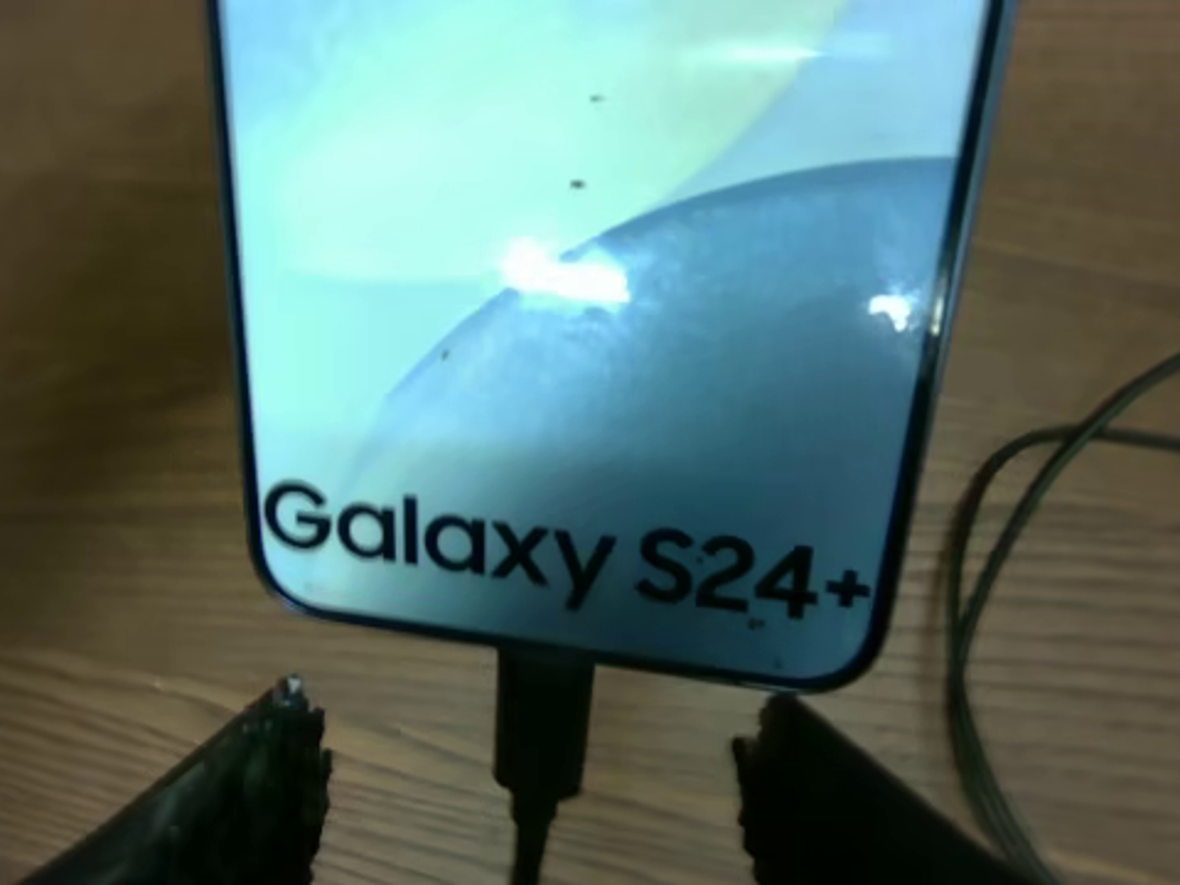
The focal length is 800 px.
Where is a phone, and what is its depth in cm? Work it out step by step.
Pixel: (598, 210)
Edges: (237, 344), (942, 344)
Size in the image = 942 - 237 = 705 px
Physical size ≈ 7.1 cm
Depth = focal length · physical size / size in the image = 800 · 7.1 / 705 = 8.1 cm
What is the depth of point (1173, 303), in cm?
31.0
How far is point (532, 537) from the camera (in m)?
0.086
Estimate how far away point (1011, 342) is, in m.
0.311
